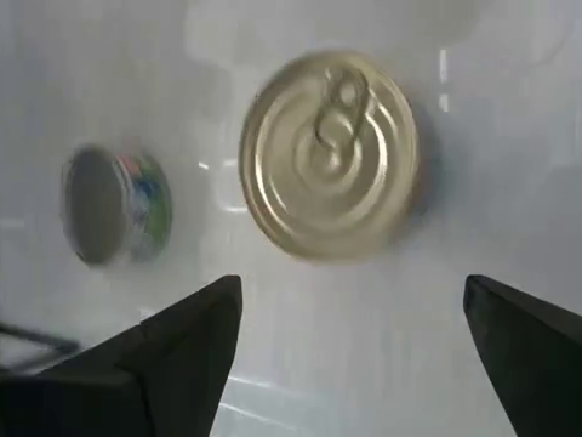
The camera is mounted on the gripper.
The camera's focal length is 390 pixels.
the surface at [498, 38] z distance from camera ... 6.1 inches
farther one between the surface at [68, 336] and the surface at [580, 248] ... the surface at [68, 336]
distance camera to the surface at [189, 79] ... 10.4 inches
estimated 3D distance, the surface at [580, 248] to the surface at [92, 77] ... 14.0 inches
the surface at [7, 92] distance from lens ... 16.8 inches
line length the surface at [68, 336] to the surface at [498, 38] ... 16.4 inches
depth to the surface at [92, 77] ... 13.1 inches
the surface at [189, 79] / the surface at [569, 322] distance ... 10.0 inches
